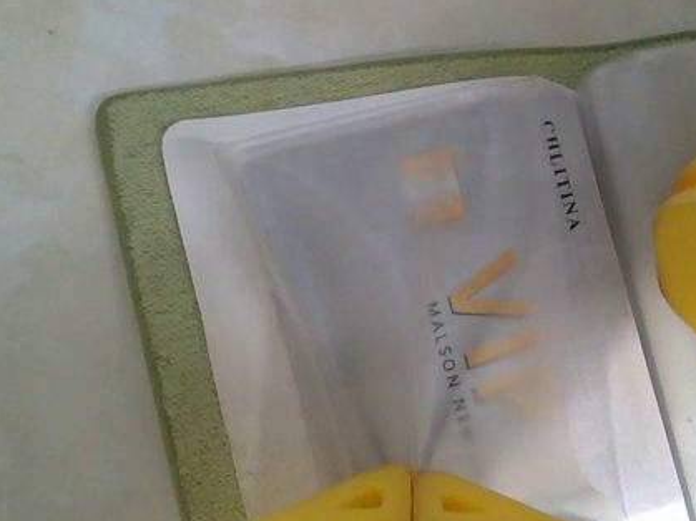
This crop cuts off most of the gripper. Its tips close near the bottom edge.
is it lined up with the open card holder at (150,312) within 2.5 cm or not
No
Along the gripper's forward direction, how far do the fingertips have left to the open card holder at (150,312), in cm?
1.0 cm or so.
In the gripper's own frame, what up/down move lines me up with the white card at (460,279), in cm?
Shift 2.6 cm up.
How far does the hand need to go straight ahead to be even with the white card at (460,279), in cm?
Around 2.1 cm forward.
